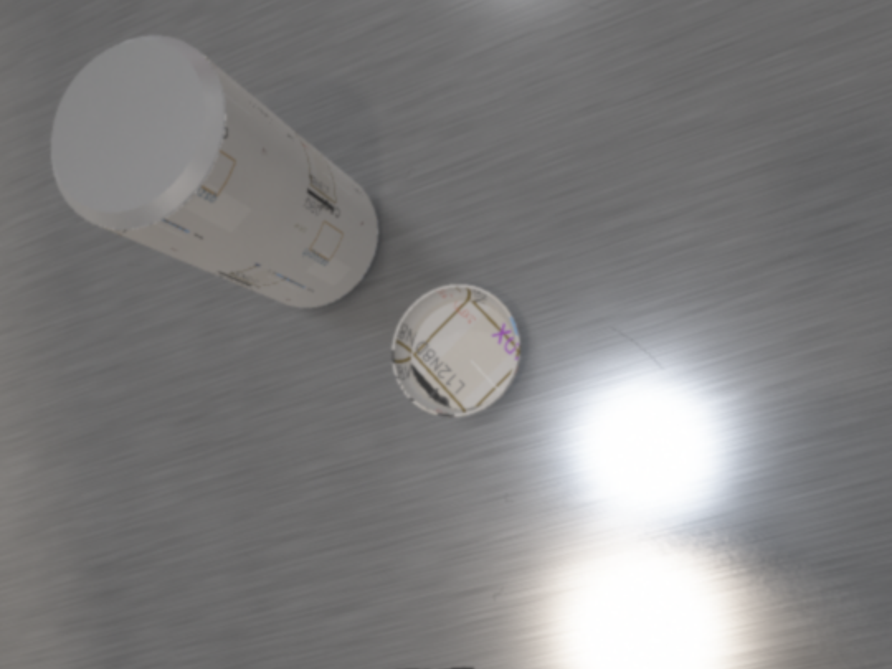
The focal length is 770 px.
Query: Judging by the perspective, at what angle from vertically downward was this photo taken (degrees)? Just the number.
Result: 23
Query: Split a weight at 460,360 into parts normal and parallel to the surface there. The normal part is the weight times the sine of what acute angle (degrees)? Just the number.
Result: 90
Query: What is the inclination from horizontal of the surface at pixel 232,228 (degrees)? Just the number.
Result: 90
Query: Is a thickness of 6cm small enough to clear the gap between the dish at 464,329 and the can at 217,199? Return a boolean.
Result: False
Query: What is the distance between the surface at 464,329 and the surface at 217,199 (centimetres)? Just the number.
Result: 12
